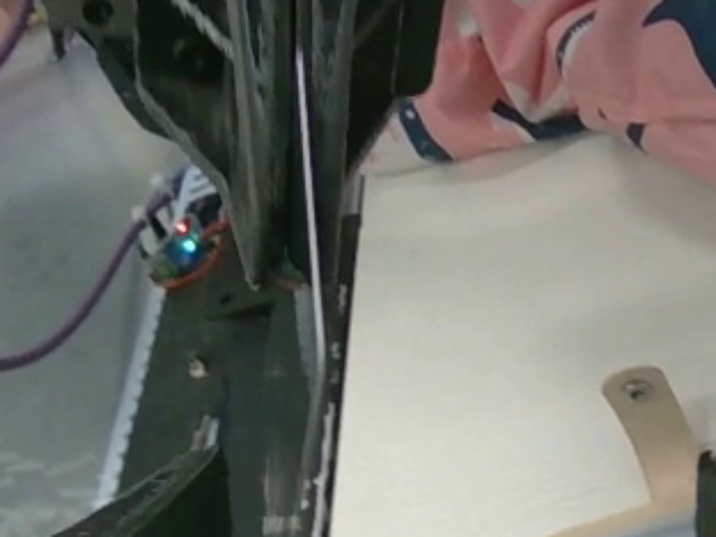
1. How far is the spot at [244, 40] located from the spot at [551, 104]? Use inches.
13.0 inches
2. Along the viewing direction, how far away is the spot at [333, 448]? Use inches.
16.9 inches
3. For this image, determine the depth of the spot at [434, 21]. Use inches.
8.3 inches
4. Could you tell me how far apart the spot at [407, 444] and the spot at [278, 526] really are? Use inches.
2.5 inches
